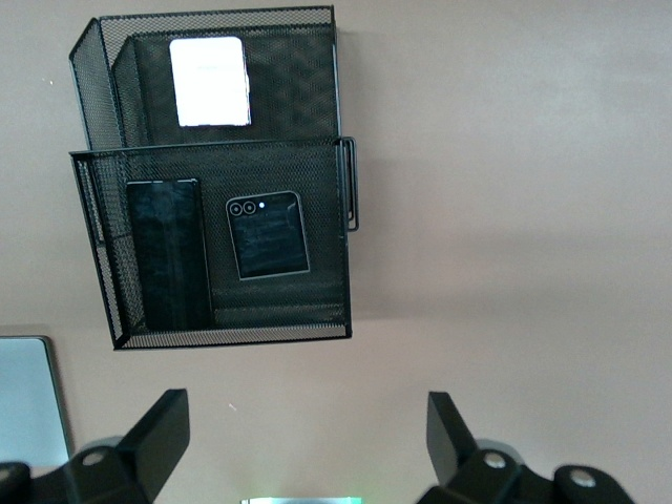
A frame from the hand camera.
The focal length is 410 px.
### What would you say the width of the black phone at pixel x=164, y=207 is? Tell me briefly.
Looks like 7.0 cm.

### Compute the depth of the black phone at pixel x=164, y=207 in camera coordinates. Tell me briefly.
Estimated at 39.1 cm.

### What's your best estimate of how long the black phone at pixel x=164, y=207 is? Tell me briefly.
Estimated 15.4 cm.

